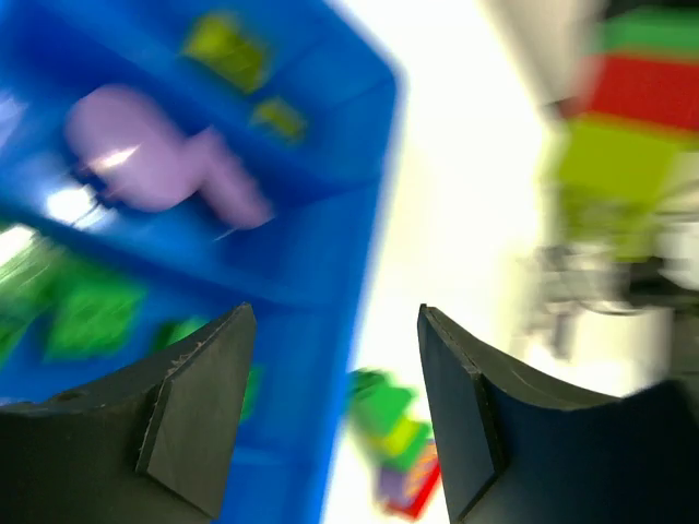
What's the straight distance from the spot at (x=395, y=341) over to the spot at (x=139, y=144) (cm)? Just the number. 25.9
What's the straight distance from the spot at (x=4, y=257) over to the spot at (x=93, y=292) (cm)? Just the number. 4.0
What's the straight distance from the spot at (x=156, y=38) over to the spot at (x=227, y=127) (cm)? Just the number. 8.0
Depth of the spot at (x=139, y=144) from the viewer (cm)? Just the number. 21.2
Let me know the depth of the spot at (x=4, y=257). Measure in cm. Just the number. 18.7
